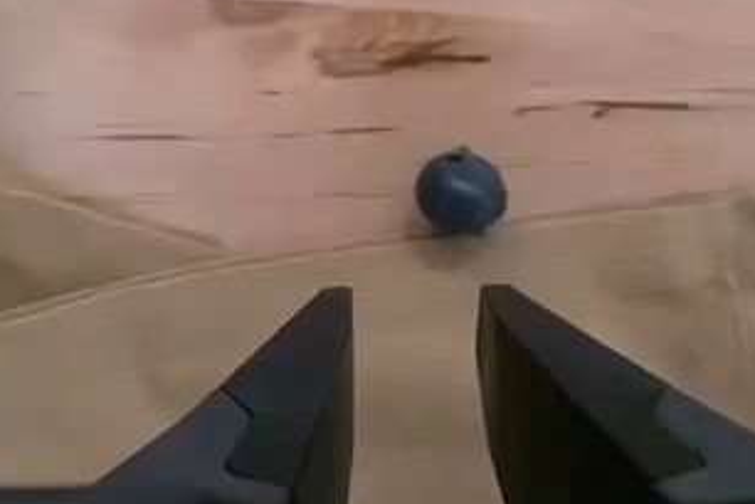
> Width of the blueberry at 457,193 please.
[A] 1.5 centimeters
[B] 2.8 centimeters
[A] 1.5 centimeters
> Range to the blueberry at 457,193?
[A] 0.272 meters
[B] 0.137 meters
[B] 0.137 meters
